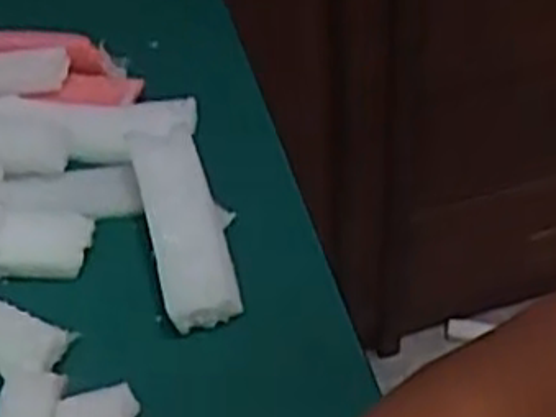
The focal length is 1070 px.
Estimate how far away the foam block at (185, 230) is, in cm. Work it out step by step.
Opposite edges: (166, 134), (209, 328)
Actual size ≈ 9.4 cm
Size in the image = √((209 - 166)² + (328 - 134)²) = 199 px
Depth = focal length × actual size / size in the image = 1070 × 9.4 / 199 = 50.5 cm
